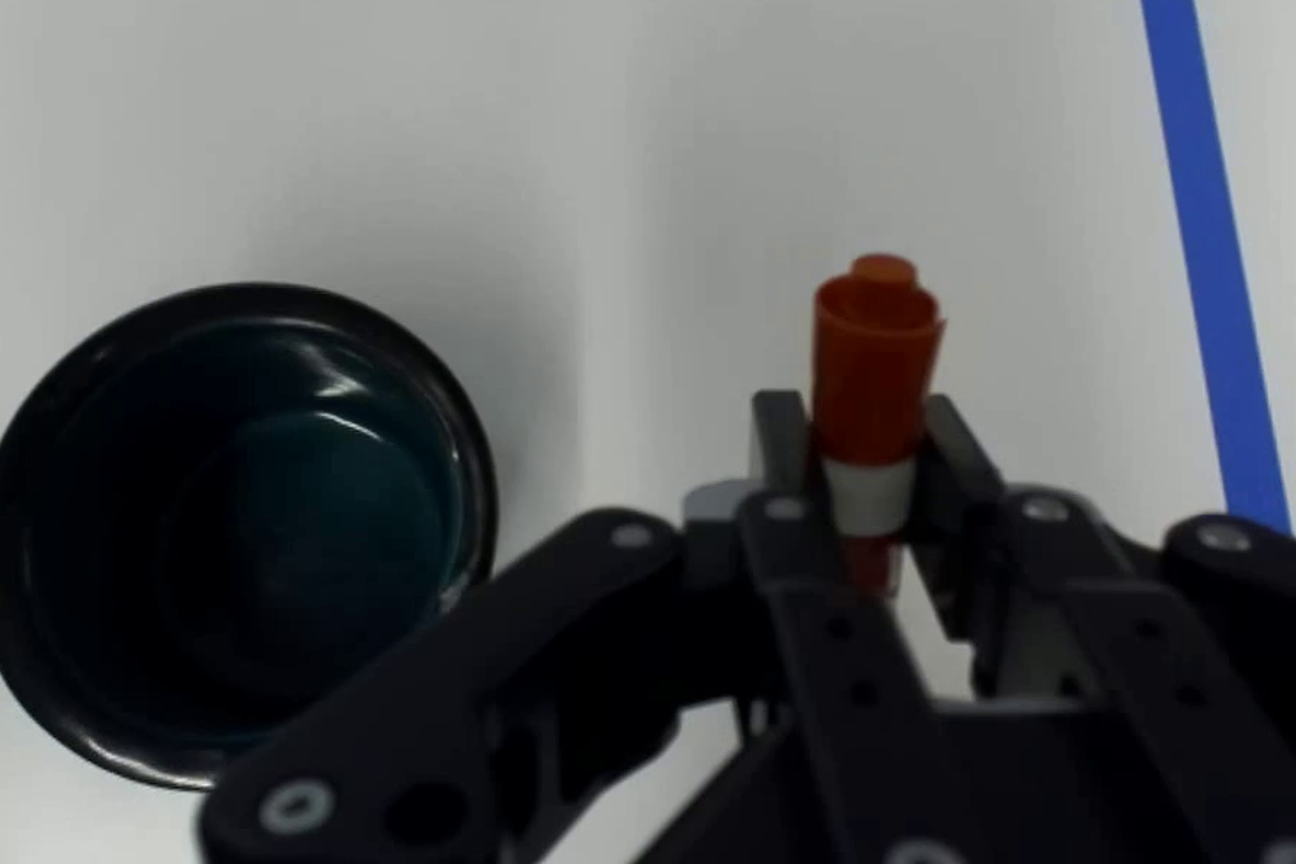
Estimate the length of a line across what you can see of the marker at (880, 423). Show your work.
Physical size ~ 1.6 cm
Edge pixels: (813, 420), (924, 425)
Size in the image = sqrt((924 - 813)**2 + (425 - 420)**2) = 111 px
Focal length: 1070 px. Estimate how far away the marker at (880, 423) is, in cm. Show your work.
Depth = focal length * physical size / size in the image = 1070 * 1.6 / 111 = 15.4 cm
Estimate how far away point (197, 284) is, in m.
0.33
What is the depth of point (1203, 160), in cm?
40.2
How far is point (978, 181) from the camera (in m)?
0.38
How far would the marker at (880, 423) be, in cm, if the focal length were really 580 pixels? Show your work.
Depth = focal length * physical size / size in the image = 580 * 1.6 / 111 = 8.4 cm
